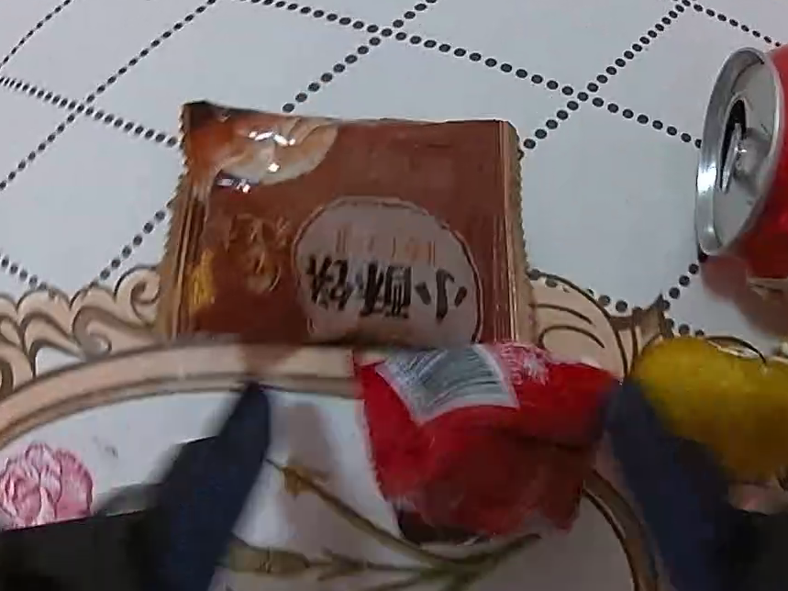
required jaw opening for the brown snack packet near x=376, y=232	5cm.
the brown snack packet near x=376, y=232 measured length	9cm.
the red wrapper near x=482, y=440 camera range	10cm.
